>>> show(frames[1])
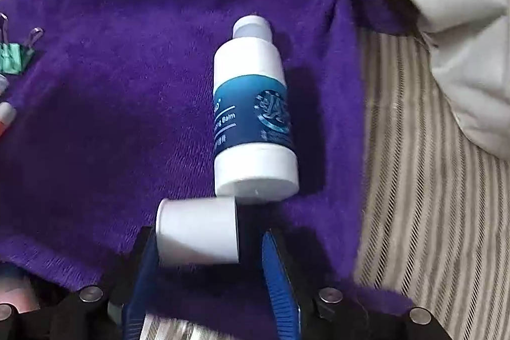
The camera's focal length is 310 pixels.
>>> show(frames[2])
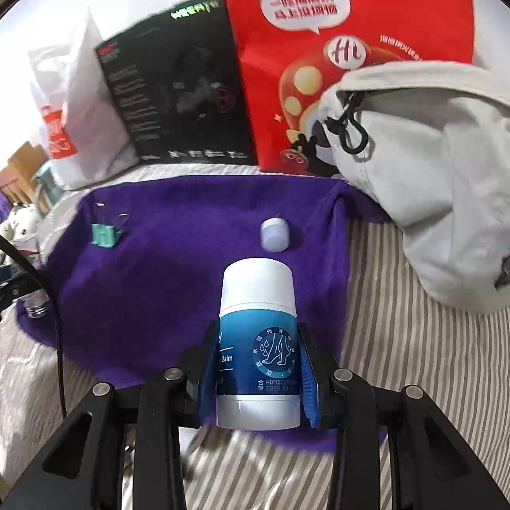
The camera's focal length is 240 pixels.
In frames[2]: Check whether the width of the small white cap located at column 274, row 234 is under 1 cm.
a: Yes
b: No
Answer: b
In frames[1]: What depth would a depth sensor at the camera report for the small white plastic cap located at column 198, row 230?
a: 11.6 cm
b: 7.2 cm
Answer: a
